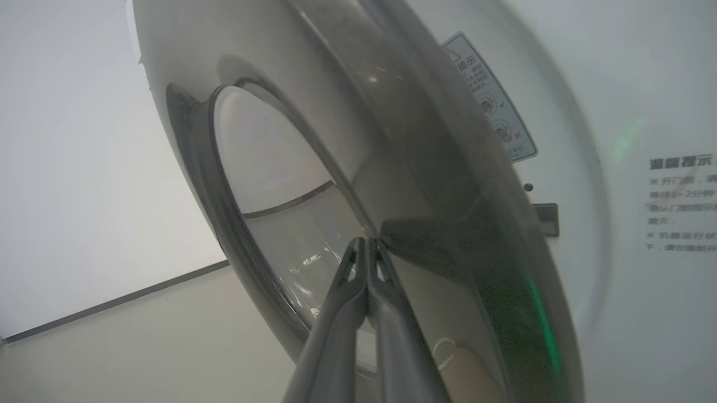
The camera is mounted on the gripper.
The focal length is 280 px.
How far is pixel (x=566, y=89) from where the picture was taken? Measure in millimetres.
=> Pixel (x=566, y=89) appears at a camera distance of 135 mm.
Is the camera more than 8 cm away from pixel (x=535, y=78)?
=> yes
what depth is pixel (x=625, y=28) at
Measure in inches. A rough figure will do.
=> Looking through the camera, pixel (x=625, y=28) is about 4 in away.
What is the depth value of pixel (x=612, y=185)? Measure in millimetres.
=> The estimated depth of pixel (x=612, y=185) from the camera is 139 mm.
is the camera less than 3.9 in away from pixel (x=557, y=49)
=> no
